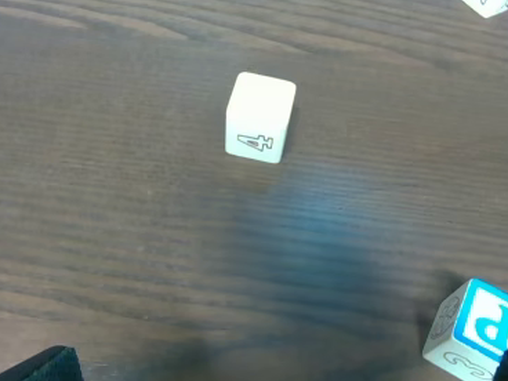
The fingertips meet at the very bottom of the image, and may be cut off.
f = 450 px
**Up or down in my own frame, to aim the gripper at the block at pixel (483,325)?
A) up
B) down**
B

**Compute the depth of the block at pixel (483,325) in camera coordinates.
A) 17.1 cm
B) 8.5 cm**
A

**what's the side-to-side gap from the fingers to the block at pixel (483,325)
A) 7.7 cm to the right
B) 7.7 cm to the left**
A

